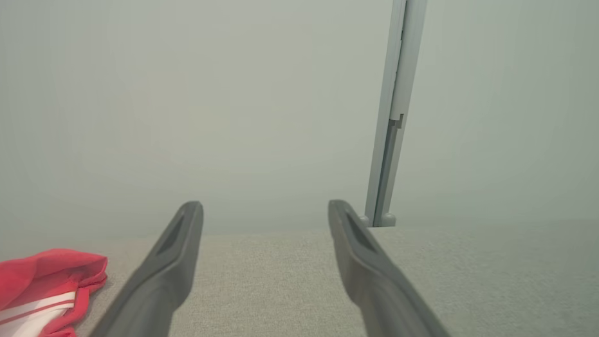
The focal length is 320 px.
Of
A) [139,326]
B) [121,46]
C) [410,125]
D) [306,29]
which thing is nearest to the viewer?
[139,326]

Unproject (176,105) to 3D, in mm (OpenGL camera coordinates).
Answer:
(-256, 130, -648)

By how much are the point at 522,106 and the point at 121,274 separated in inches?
36.83

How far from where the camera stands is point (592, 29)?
0.784m

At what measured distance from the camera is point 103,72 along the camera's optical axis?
59.5 cm

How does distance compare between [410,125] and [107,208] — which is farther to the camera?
[410,125]

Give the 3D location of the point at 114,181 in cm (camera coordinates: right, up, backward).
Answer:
(-40.7, -2.8, -66.3)

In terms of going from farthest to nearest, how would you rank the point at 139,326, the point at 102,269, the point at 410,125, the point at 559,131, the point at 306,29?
the point at 559,131 > the point at 410,125 > the point at 306,29 > the point at 102,269 > the point at 139,326

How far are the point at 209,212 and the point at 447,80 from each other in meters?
0.633

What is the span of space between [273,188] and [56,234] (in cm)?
51.5

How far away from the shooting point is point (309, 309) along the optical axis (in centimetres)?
32.6

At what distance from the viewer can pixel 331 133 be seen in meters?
0.746

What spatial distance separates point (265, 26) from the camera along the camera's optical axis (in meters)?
0.643

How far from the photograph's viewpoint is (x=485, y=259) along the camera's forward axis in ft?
1.441

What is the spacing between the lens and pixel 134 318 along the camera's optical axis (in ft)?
0.195

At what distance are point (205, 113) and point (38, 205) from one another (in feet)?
1.400

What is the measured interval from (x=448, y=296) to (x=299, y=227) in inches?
18.87

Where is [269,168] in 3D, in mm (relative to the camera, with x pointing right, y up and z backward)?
(-71, -1, -739)

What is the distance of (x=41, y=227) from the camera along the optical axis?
65.4cm

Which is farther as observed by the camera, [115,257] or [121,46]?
[121,46]

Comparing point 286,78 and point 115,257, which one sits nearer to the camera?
point 115,257

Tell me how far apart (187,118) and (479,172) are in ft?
2.440

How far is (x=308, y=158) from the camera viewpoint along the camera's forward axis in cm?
75.3
